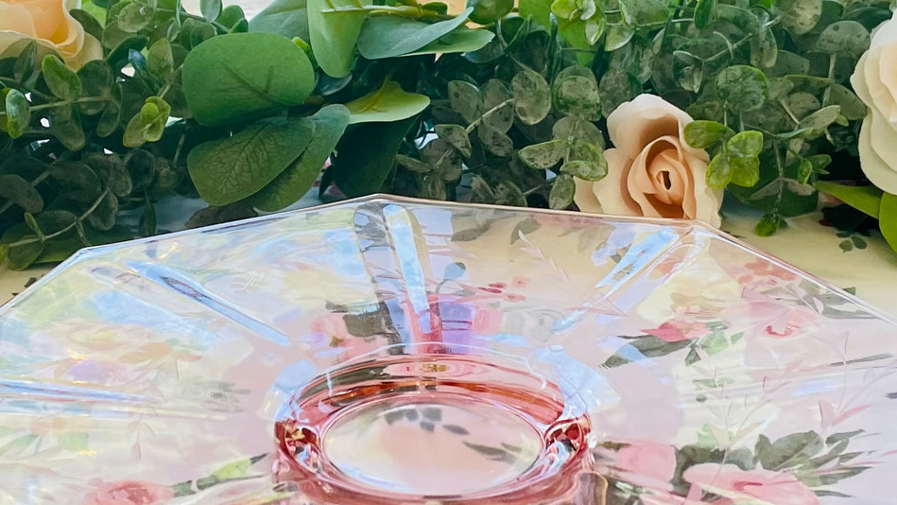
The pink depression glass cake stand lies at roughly 505 millimeters from the camera.
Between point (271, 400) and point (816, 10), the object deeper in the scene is point (816, 10).
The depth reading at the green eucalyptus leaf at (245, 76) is 696 millimeters.
